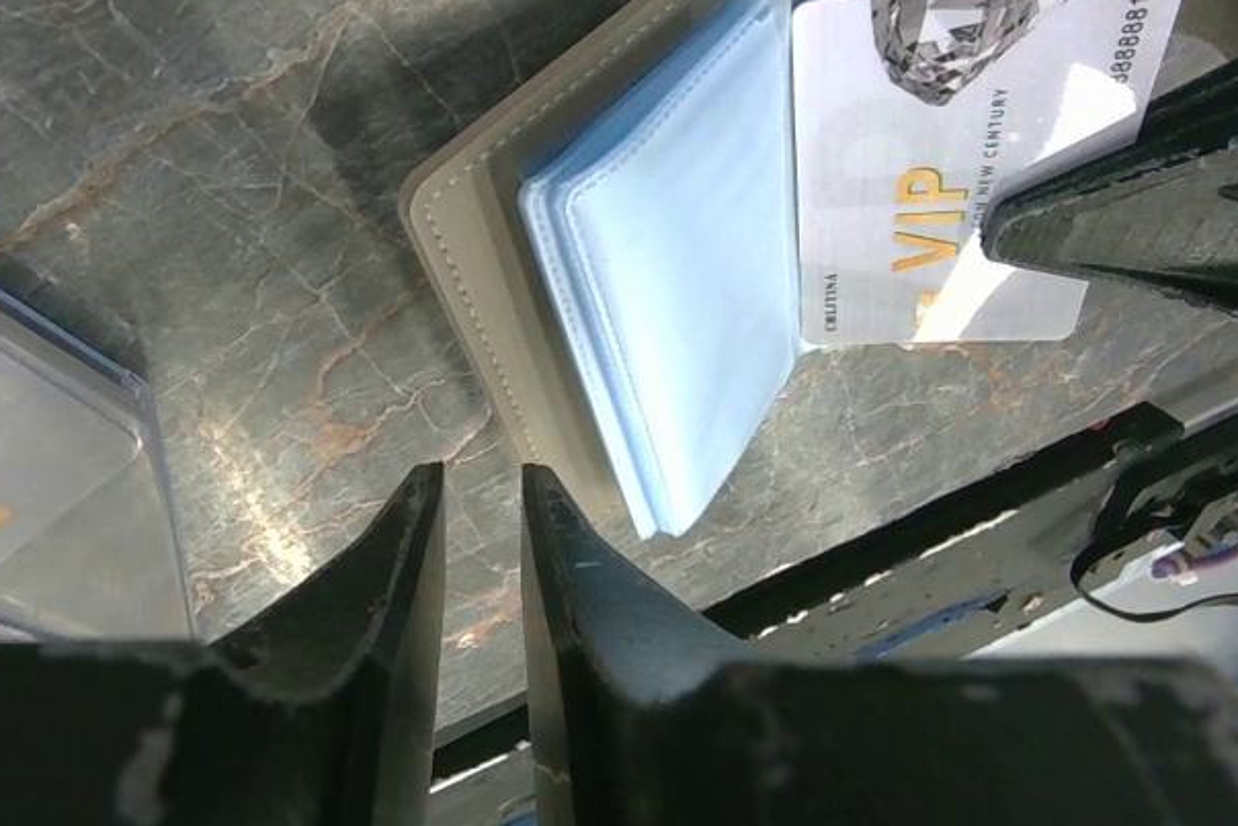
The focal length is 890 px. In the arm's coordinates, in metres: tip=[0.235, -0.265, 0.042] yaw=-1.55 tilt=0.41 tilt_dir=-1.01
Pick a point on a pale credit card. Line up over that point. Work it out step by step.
Pale credit card: at (970, 83)
Spot straight below the gripper: (419, 363)
Offset right in the picture ≈ 0.091 m
Offset up in the picture ≈ 0.053 m
Picture right, in the arm's axes = (cos(yaw), sin(yaw)) = (cos(-1.55), sin(-1.55)) = (0.021, -1.000)
Picture up, in the arm's axes = (-sin(yaw), cos(yaw)) = (1.000, 0.021)
Move = offset right × picture right + offset up × picture up = 0.091 × (0.021, -1.000) + 0.053 × (1.000, 0.021) = (0.055, -0.090) m
Target = tip + move = (0.235, -0.265) + (0.055, -0.090) = (0.290, -0.355) m
Distance to move = √(0.055² + (-0.090)²) = 0.105 m
Lined up to begin with (within 0.02 m)? 0.105 ≥ 0.02, so no
